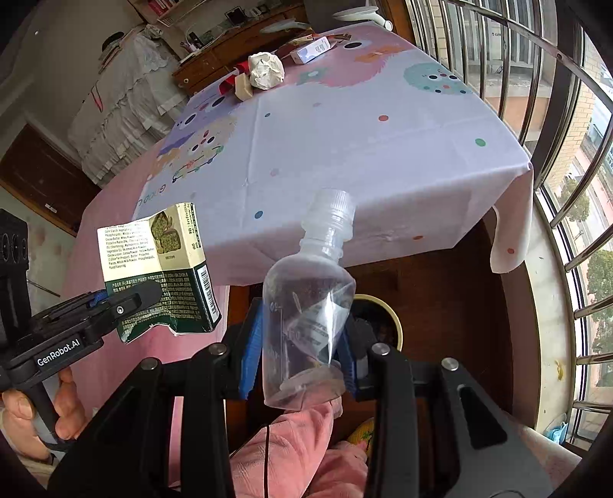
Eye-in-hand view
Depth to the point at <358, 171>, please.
0.239m
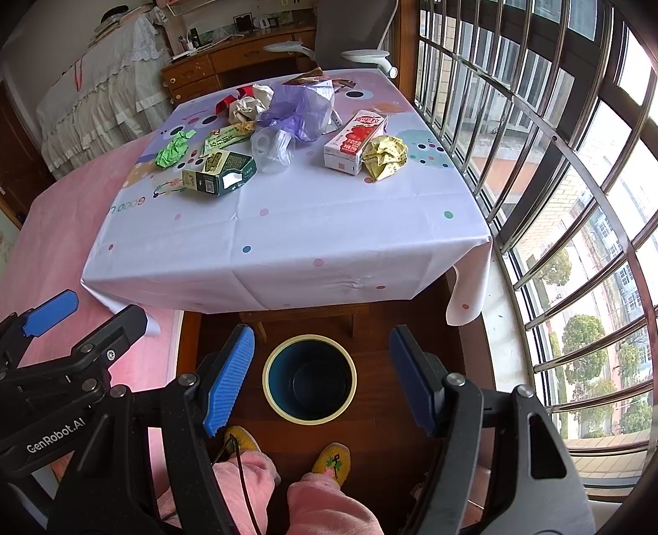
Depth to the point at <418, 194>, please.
0.329m
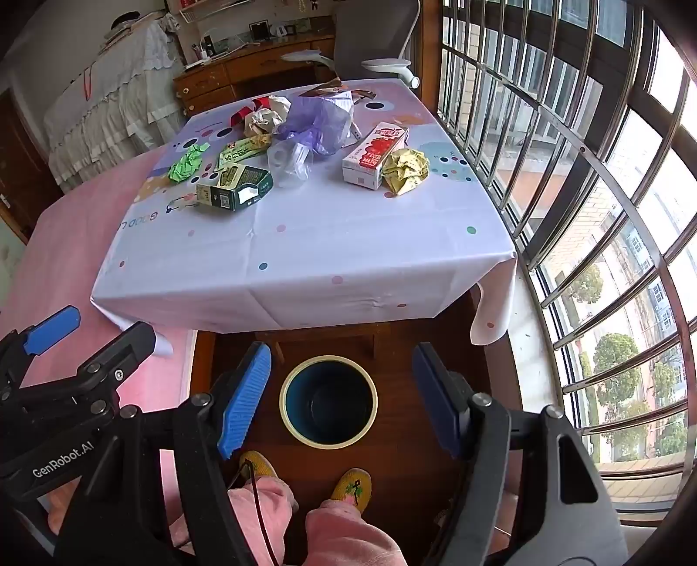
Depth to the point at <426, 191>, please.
0.354m
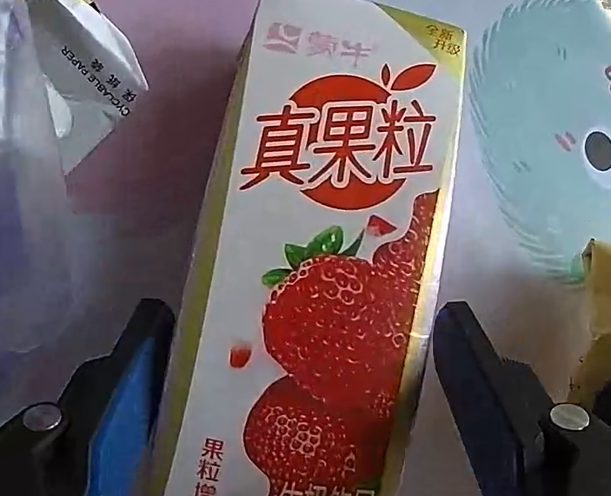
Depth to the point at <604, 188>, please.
0.176m
